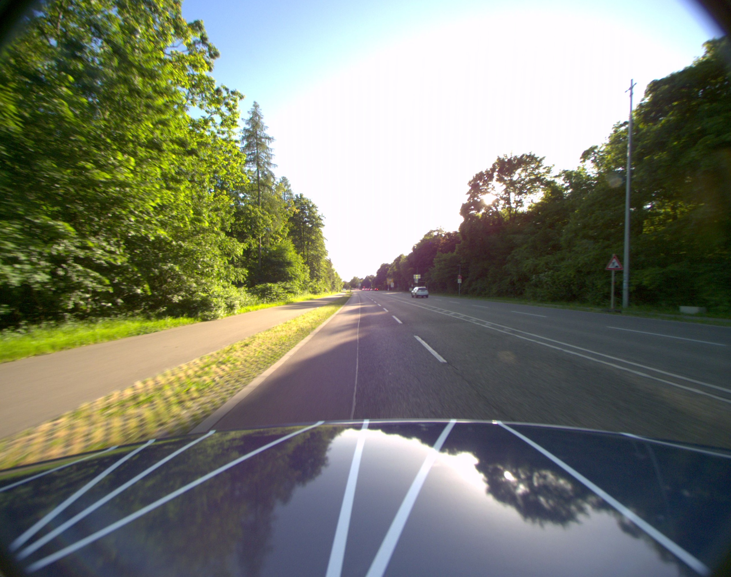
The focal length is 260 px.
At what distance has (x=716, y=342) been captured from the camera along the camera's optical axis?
687cm

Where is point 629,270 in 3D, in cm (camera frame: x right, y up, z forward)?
(1608, 126, 1575)

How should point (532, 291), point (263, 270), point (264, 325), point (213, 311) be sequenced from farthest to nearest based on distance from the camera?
point (263, 270)
point (532, 291)
point (213, 311)
point (264, 325)

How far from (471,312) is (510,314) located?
7.90 feet

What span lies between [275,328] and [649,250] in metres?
24.4

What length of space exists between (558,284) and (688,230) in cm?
908

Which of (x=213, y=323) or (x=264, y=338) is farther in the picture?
(x=213, y=323)

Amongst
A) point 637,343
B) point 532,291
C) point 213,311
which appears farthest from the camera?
point 532,291

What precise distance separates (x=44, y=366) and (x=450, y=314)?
15553mm

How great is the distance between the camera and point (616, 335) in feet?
26.8

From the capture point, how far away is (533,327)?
10088mm

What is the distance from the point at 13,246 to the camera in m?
5.82

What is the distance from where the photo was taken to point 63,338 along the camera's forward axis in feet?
25.4

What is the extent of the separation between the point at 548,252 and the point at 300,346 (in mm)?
28658

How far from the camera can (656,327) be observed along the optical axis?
9.31m

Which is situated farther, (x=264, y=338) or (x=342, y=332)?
(x=342, y=332)

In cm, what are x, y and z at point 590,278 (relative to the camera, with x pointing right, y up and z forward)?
(1645, 96, 1885)

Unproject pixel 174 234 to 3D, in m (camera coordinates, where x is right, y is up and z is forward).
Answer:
(-10.85, 3.19, 14.47)

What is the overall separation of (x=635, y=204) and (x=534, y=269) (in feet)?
25.9

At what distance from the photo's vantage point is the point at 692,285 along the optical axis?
13682 mm

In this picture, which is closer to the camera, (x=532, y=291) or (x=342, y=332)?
(x=342, y=332)

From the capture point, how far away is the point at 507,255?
3277 centimetres

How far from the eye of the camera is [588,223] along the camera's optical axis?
21.2 meters
